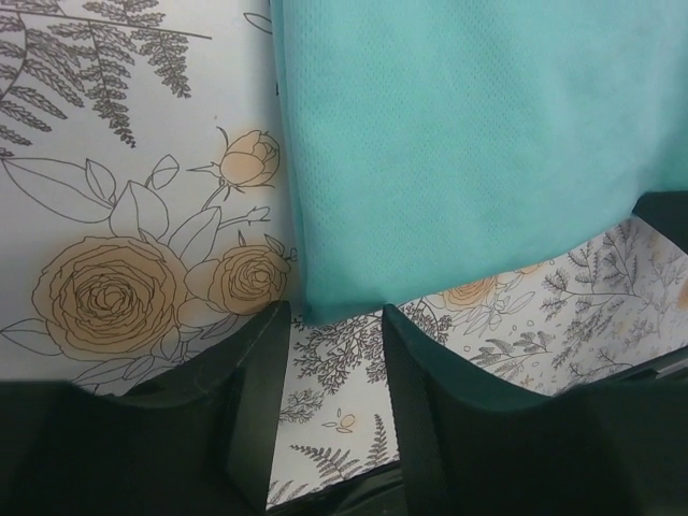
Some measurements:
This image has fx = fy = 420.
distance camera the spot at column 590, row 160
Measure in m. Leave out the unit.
0.18

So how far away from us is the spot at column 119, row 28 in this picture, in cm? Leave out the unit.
10

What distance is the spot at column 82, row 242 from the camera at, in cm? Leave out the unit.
11

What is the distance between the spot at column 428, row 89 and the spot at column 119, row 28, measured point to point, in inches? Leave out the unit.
3

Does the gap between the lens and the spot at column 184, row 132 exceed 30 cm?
nope

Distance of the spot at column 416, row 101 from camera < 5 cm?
nope

